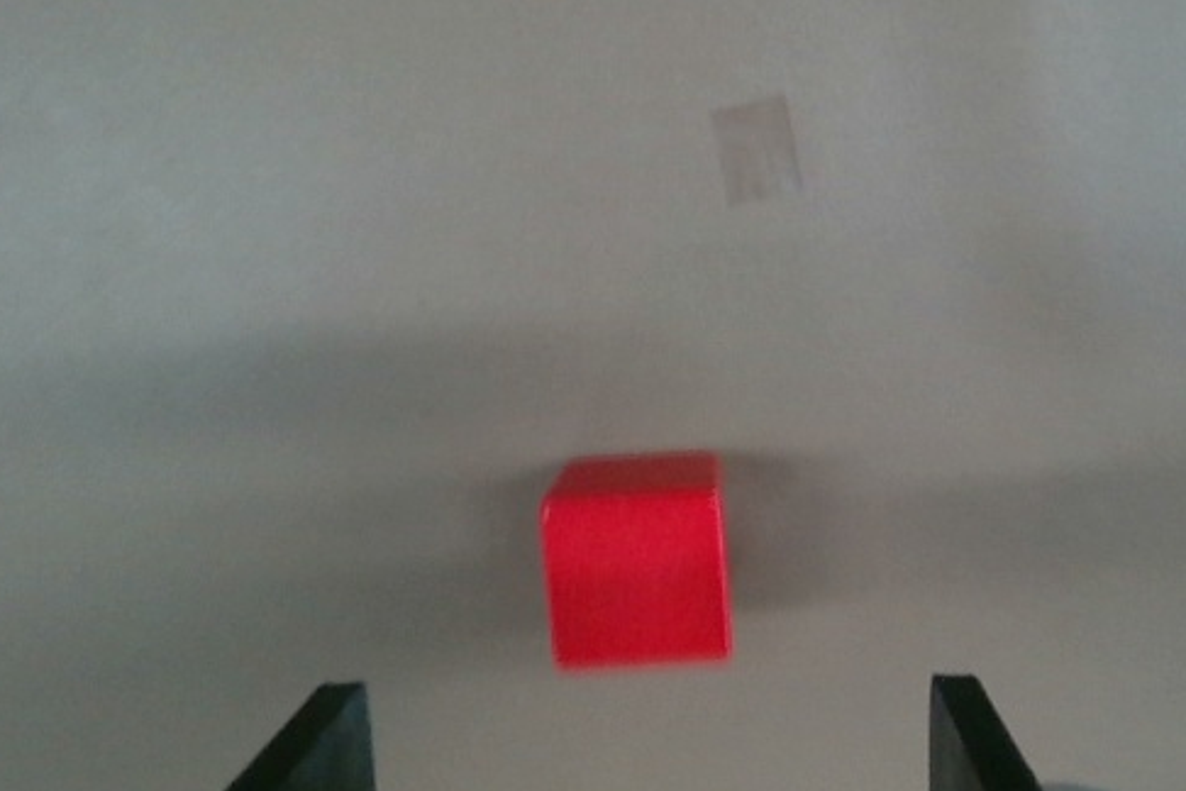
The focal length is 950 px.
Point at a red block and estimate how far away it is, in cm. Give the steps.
Pixel: (628, 523)
Edges: (628, 457), (642, 662)
Size in pixels = √((642 - 628)² + (662 - 457)²) = 205 px
Real size ≈ 5.9 cm
Distance from the camera = focal length × real size / size in pixels = 950 × 5.9 / 205 = 27.3 cm
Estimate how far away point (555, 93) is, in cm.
28.4
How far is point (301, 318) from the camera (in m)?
0.292
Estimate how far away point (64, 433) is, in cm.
29.5
